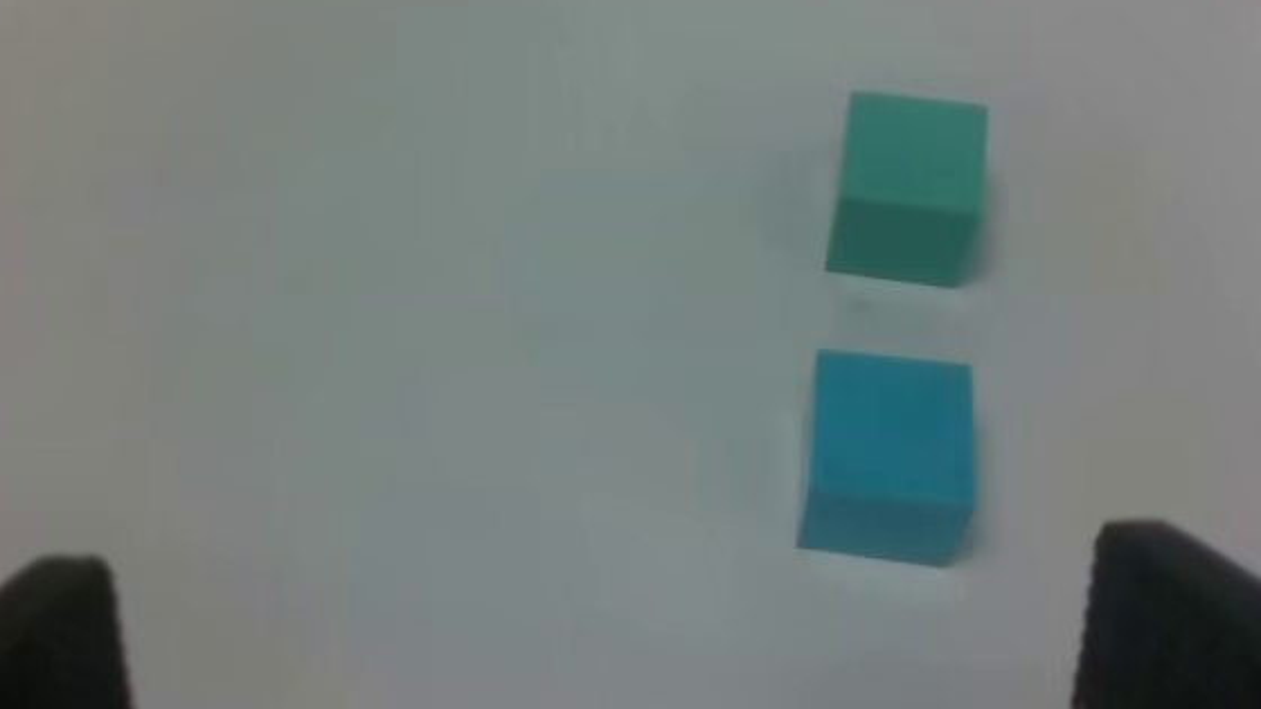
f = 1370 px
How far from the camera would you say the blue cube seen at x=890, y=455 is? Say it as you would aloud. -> Three hundred thirty-nine millimetres.
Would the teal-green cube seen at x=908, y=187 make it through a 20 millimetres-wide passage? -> No.
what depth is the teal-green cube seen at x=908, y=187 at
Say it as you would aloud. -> Three hundred eighty-four millimetres.
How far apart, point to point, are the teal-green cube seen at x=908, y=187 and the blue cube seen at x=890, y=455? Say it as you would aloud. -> Eighty-four millimetres.
